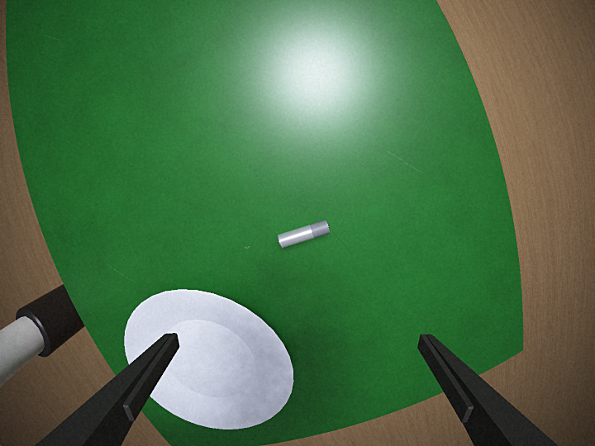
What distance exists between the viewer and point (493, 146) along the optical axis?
0.28 m

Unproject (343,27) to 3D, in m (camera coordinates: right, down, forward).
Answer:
(0.048, -0.203, 0.265)

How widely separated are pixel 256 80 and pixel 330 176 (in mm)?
123

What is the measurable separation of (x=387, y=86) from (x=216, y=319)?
1.019 ft

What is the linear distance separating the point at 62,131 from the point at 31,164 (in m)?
0.08

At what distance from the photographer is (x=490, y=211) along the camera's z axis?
296 millimetres

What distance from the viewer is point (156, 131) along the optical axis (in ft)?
0.95

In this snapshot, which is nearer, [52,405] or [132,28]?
[132,28]

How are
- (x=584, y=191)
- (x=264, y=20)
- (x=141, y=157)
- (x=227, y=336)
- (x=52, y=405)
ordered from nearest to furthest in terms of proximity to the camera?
(x=264, y=20)
(x=141, y=157)
(x=227, y=336)
(x=584, y=191)
(x=52, y=405)

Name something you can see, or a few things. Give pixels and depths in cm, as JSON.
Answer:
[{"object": "battery", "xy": [303, 234], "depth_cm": 29.1}, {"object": "plate", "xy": [213, 359], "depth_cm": 33.2}]

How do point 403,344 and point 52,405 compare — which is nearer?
point 403,344

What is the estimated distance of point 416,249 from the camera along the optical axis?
30.6cm

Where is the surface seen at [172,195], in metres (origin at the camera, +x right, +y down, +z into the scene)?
(-0.133, -0.029, 0.301)

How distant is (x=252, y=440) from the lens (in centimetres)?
36.5

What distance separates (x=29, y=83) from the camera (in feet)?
0.90

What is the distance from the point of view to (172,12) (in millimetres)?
262

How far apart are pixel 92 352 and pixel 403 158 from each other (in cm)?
161.2

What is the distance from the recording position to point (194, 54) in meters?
0.27
